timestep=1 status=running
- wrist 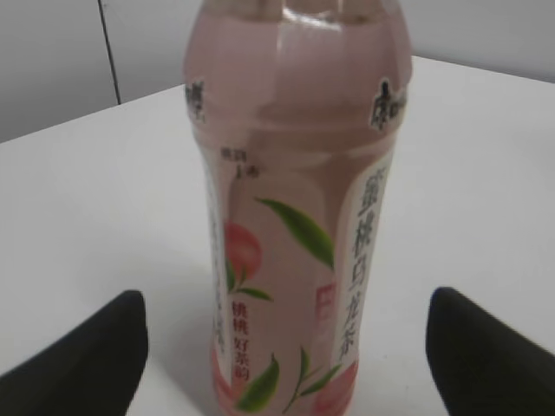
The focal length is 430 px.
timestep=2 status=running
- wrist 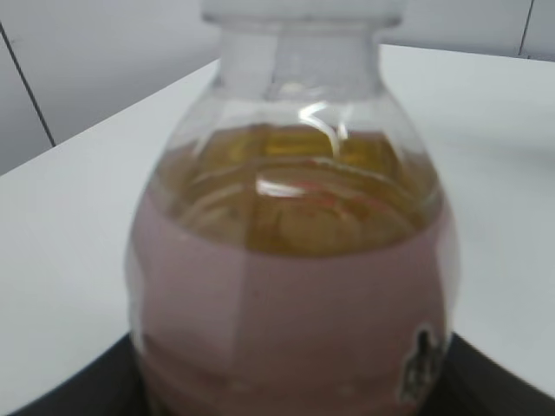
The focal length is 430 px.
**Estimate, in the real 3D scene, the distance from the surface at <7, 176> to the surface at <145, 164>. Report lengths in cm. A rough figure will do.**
14

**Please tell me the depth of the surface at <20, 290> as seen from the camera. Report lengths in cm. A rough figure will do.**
30

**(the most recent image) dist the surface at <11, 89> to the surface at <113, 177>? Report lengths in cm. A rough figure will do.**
18

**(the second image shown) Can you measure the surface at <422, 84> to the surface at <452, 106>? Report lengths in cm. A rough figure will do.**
6

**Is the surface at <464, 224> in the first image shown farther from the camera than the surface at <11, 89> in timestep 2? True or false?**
False

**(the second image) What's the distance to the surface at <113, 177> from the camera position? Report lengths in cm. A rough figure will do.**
41

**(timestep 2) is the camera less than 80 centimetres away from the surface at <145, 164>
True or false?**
True

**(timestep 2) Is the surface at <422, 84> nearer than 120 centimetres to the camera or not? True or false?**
True

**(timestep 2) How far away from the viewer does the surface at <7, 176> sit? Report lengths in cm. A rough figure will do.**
43

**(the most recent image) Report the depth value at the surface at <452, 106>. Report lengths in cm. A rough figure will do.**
46

